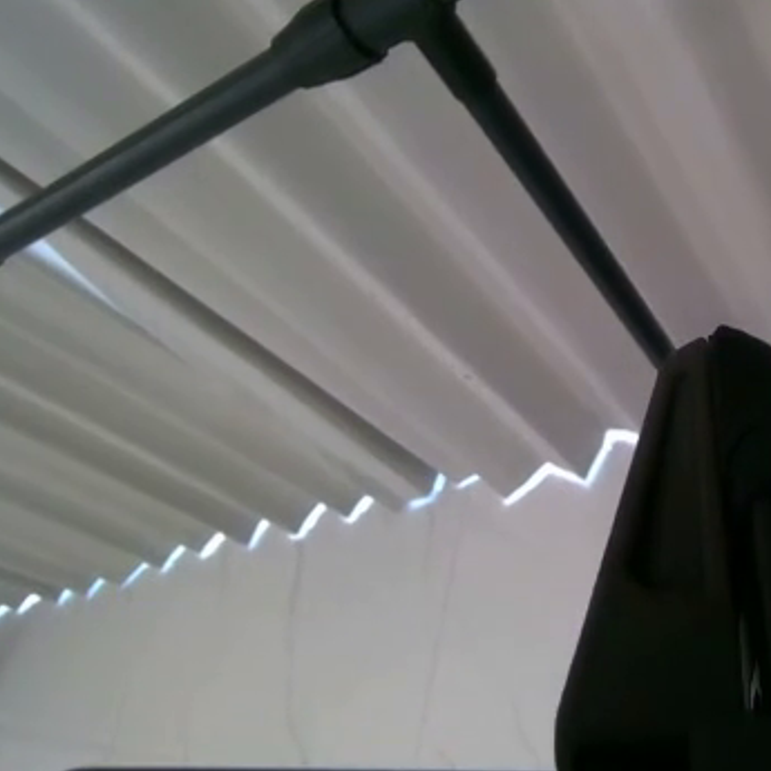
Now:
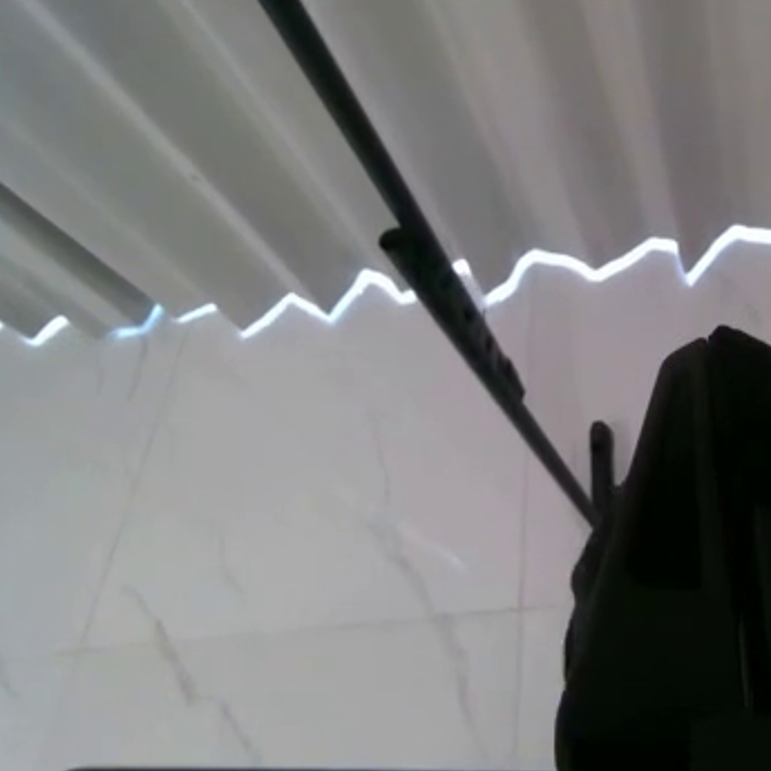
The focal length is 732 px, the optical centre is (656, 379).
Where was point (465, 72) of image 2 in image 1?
[686, 229]
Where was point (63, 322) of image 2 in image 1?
[369, 501]
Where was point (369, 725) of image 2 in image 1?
out of view
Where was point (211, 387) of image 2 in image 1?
[489, 545]
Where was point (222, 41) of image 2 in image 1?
[480, 250]
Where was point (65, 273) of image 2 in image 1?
[372, 459]
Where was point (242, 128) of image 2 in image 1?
[499, 317]
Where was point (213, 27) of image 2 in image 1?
[473, 241]
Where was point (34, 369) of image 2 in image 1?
[352, 541]
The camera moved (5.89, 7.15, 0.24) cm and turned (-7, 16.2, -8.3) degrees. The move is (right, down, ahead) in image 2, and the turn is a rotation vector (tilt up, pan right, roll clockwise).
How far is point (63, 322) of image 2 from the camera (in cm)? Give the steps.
Same point in image 1: (369, 501)
Lens distortion: too large to triangulate
Estimated depth ≈ 156.9 cm
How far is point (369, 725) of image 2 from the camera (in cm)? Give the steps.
Same point in image 1: out of view, so can't triangulate
Estimated depth ≈ 108.9 cm
